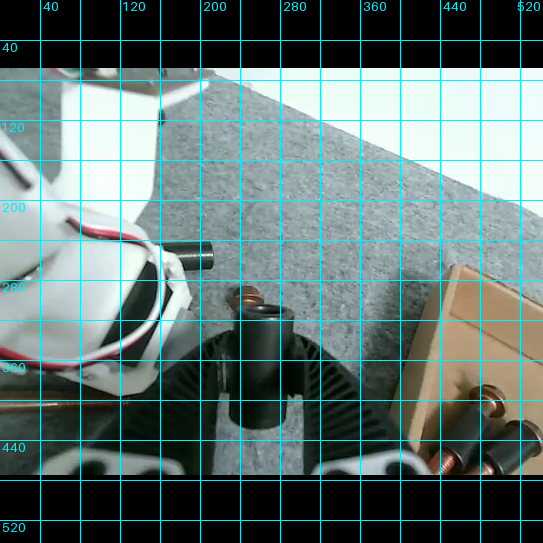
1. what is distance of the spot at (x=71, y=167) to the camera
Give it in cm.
Around 13 cm.
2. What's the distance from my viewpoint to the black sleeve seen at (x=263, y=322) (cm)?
Around 11 cm.
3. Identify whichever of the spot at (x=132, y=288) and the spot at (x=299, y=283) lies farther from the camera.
The spot at (x=299, y=283).
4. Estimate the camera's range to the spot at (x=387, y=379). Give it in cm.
Around 23 cm.
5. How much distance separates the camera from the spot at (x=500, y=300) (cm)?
Around 25 cm.
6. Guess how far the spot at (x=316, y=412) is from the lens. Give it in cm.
Around 9 cm.
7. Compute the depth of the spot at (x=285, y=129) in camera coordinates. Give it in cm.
Around 40 cm.
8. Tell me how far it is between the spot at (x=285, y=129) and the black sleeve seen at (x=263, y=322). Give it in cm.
Around 33 cm.
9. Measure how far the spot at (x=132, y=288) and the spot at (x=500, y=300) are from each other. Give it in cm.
Around 23 cm.
